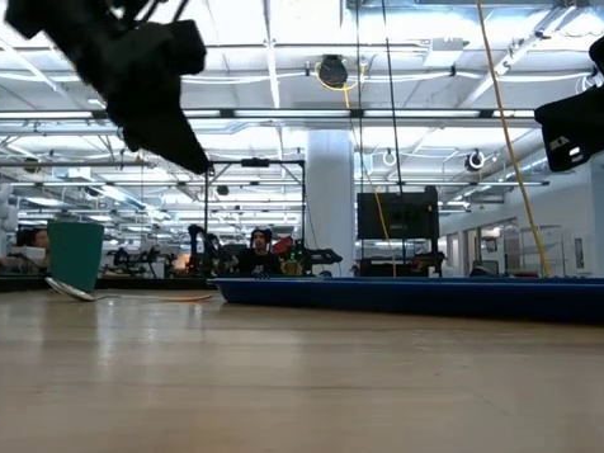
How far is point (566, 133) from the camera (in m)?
0.350
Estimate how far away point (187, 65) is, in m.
0.406
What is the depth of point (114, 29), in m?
0.365
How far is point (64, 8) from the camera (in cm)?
35.3
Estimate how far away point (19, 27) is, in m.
0.371
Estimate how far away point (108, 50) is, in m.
0.292
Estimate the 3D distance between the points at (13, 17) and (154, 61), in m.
0.127
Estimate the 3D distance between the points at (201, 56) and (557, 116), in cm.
32.0
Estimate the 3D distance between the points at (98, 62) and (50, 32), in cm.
11.8
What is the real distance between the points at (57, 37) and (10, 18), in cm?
4.4
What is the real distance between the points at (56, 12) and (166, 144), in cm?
14.4
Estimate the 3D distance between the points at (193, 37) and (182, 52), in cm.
1.8
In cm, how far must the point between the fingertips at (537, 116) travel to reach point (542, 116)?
0.5
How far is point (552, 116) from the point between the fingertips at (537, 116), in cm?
1.1
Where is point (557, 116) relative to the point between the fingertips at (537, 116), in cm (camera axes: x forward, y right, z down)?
-0.7, 1.2, 0.2
